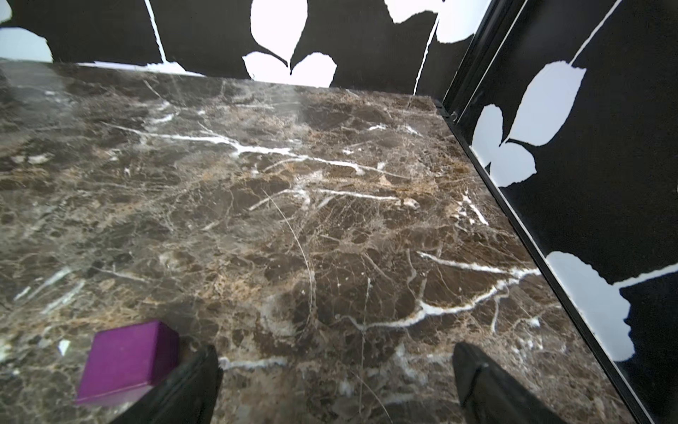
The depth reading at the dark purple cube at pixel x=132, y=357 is 11.7 centimeters.
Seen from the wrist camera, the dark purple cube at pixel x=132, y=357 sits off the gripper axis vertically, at 2.2 centimeters down.
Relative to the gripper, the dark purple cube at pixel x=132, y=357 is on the left.
